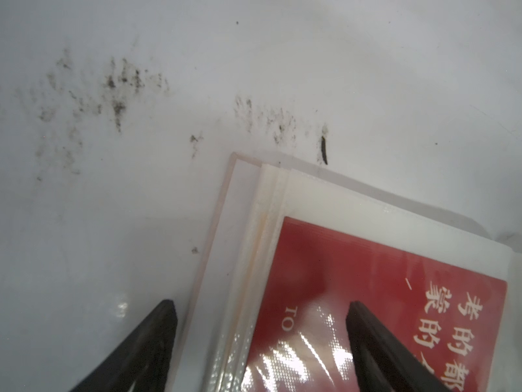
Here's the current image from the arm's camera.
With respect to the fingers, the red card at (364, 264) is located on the right.
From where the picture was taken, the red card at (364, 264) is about 11 centimetres away.
